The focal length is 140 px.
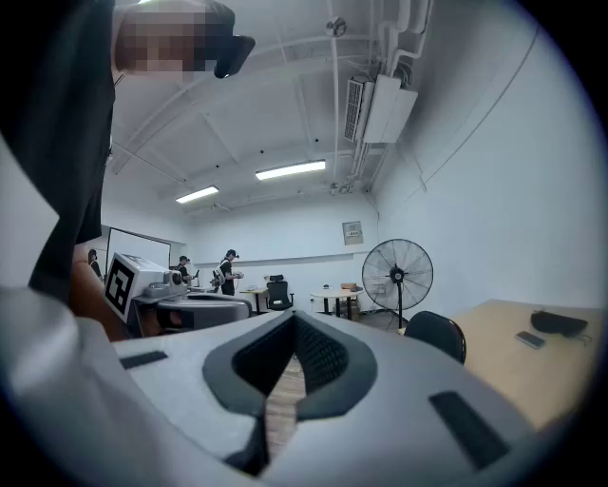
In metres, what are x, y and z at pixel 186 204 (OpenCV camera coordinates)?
(-3.547, -1.274, 3.881)

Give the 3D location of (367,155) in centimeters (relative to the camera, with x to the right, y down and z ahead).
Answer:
(137.7, -171.7, 237.5)

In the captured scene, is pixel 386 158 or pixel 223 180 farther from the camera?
pixel 223 180

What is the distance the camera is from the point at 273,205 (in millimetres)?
3991

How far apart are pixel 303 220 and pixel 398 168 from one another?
2471 mm

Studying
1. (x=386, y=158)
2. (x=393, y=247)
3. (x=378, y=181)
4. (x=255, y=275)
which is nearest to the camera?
(x=393, y=247)

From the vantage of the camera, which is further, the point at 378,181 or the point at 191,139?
the point at 378,181

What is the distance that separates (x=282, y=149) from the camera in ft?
8.34

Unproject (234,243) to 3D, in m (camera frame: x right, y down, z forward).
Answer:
(-1.855, -0.013, 4.065)

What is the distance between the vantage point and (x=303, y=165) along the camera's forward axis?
2236mm

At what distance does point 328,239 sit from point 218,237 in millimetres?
3300

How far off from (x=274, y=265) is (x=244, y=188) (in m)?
2.23

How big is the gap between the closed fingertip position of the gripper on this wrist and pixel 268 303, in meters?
3.34

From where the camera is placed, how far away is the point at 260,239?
12.876ft

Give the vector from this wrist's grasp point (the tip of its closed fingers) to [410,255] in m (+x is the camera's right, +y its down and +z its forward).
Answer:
(1.267, 0.079, 1.226)

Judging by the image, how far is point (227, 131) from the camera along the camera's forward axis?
198.7 centimetres

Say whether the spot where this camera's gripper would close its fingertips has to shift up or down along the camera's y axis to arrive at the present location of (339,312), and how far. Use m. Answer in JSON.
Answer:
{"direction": "down", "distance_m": 1.383}

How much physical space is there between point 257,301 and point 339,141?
4055 mm

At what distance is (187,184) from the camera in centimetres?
297.6

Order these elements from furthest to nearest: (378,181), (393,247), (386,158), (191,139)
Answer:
(378,181)
(386,158)
(191,139)
(393,247)

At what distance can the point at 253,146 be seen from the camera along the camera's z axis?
7.831ft

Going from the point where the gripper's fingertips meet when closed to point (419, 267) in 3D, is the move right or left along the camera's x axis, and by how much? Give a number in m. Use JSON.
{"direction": "right", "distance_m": 1.333}

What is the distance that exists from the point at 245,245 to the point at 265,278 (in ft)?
3.61

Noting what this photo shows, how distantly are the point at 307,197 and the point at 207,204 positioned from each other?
9.812ft

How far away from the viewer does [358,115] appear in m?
1.37

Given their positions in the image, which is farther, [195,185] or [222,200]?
[222,200]

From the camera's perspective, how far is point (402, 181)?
2.05 metres
